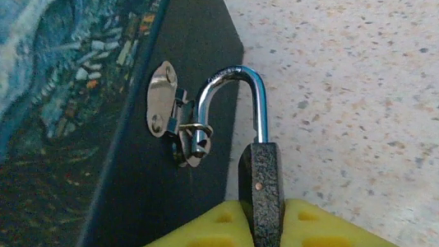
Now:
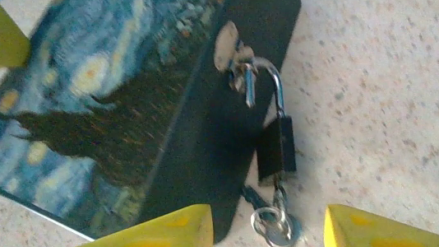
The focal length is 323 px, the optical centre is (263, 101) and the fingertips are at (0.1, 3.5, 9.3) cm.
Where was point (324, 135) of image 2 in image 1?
[293, 150]
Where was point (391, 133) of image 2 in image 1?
[373, 137]
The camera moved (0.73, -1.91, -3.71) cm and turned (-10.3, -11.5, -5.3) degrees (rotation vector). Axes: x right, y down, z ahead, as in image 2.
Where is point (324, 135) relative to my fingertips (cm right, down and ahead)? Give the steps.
Same point in image 1: (293, 150)
Lens distortion: small
Without the rotation = (293, 150) rotated by (10.3, 11.5, 5.3) degrees = (358, 98)
Shift in y = 98 - 135 = -37 px
Pixels from centre = 98 - 101 = -3 px
Depth = (focal length * move down - pixels from centre * move ahead) / shift = (323 * (-1.91) - (-3) * (-3.71)) / (-37) = (-616.93 - 11.13) / (-37) = -628.06 / (-37) = 17.0 cm
Right of the camera = (x - centre x) * depth / focal length = (324 - 263) * 17.0 / 323 = 3.2 cm
Down from the camera = (y - centre y) * depth / focal length = (135 - 101) * 17.0 / 323 = 1.8 cm
Offset = (right, down, depth) - fingertips = (3.2, 1.8, 17.0) - (0.1, 3.5, 9.3) = (3.1, -1.7, 7.7) cm
If I closed now, would that point be between the fingertips? no
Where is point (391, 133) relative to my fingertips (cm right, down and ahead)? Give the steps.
Same point in image 1: (373, 137)
Lens distortion: small
Without the rotation = (373, 137) rotated by (10.3, 11.5, 5.3) degrees = (449, 93)
Shift in x = 449 - 391 = 58 px
Pixels from centre = 449 - 263 = 186 px
Depth = (focal length * move right - pixels from centre * move ahead) / shift = (323 * 0.73 - 186 * (-3.71)) / 58 = (235.79 - (-690.06)) / 58 = 925.85 / 58 = 16.0 cm
Right of the camera = (x - centre x) * depth / focal length = (391 - 263) * 16.0 / 323 = 6.3 cm
Down from the camera = (y - centre y) * depth / focal length = (133 - 101) * 16.0 / 323 = 1.6 cm
Offset = (right, down, depth) - fingertips = (6.3, 1.6, 16.0) - (0.1, 3.5, 9.3) = (6.2, -1.9, 6.7) cm
If I closed now, would that point be between the fingertips? no
